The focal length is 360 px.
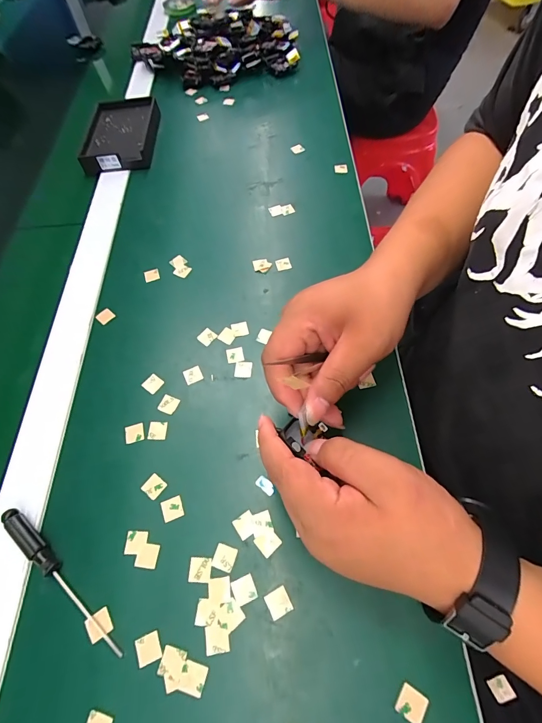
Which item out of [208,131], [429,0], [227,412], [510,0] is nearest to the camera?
[227,412]

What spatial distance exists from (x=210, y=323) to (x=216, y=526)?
18.6 centimetres

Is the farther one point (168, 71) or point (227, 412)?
point (168, 71)

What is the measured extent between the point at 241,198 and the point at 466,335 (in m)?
0.315

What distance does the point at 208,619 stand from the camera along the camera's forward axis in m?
0.240

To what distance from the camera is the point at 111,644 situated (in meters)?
0.237

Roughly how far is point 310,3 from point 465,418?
78.9 cm

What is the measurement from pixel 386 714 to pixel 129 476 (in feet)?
0.757

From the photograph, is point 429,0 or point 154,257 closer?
point 154,257

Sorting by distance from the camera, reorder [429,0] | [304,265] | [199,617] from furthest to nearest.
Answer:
[429,0] → [304,265] → [199,617]

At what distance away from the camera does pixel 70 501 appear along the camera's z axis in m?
0.278

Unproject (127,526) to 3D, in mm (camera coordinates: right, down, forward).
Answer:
(-109, 125, 271)

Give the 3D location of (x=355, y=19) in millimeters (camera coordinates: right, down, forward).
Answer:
(181, -734, 765)

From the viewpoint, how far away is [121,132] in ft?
1.655

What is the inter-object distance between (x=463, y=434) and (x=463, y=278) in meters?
0.120

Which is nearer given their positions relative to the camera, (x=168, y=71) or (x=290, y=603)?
(x=290, y=603)

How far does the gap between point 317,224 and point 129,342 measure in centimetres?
24.8

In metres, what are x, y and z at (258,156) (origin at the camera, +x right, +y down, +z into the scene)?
(-0.016, -0.277, 0.480)

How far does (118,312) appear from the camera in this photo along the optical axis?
1.212 ft

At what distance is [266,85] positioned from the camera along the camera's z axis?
1.880 feet

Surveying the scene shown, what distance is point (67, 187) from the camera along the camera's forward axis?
505 millimetres

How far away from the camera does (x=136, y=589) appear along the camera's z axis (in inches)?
9.86

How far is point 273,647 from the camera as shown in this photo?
23.0cm
